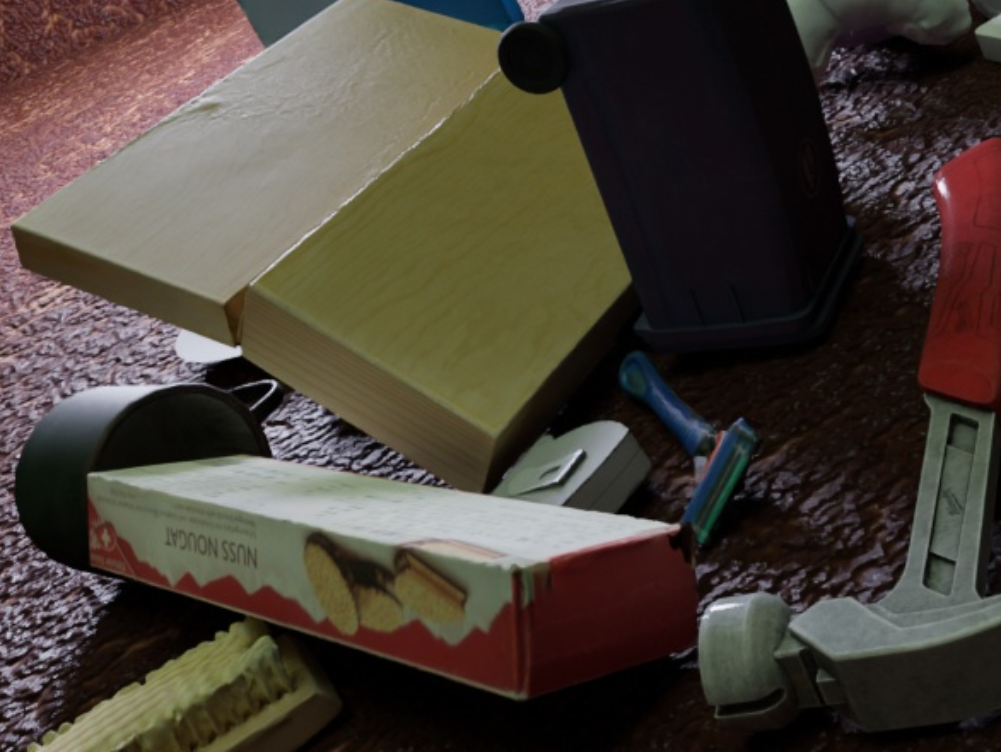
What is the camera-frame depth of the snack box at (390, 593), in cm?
54.7
